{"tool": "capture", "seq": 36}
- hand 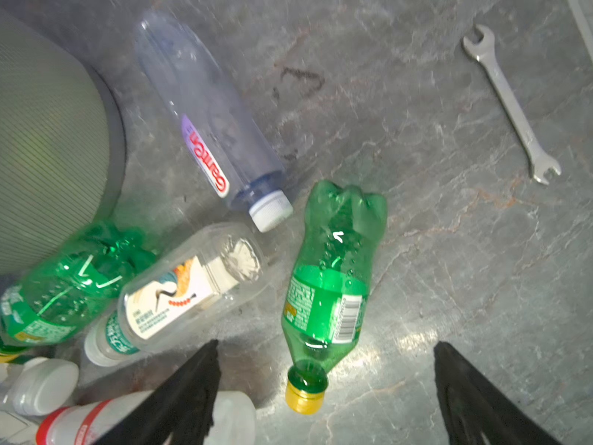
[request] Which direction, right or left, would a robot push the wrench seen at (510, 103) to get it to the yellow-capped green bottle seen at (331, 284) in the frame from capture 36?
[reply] left
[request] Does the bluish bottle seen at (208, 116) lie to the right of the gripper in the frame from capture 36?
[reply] Nope.
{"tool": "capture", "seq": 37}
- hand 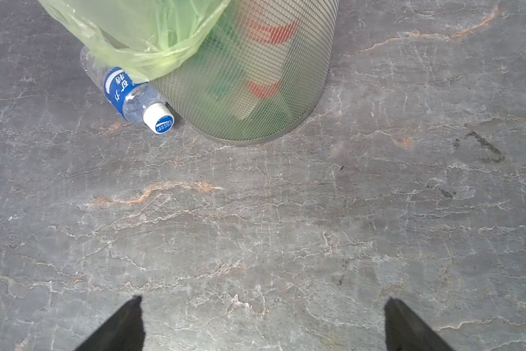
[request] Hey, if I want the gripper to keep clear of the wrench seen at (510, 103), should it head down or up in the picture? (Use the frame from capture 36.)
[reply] down
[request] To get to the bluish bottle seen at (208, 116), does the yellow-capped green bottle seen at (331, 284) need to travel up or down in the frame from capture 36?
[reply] up
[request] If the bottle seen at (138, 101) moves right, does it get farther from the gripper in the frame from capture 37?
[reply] Nope.
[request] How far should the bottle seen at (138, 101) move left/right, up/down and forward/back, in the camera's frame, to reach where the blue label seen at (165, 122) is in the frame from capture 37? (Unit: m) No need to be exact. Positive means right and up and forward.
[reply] [+0.03, -0.02, +0.01]
